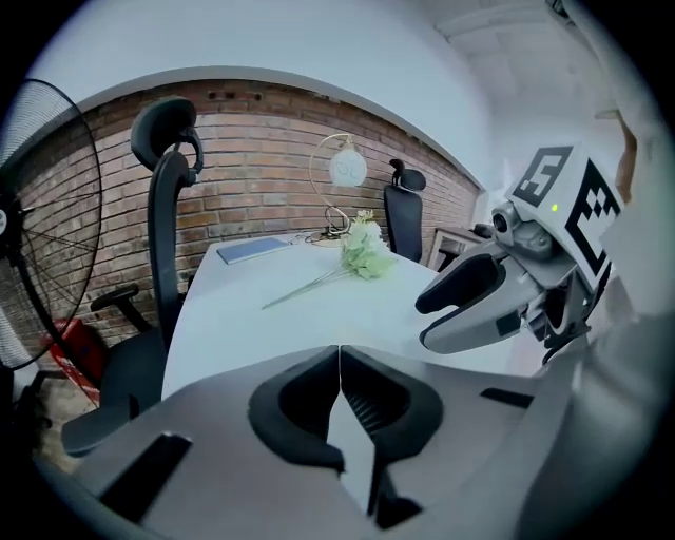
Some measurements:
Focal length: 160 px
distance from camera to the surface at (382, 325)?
23.5 cm

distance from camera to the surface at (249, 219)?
63.1 cm

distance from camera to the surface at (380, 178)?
91.1 cm

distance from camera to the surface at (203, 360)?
14.2 cm

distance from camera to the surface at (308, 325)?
22.4 cm

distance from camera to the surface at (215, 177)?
48.7 cm

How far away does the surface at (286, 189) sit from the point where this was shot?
66.5 cm

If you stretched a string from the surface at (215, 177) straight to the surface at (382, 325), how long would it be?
76.9 cm

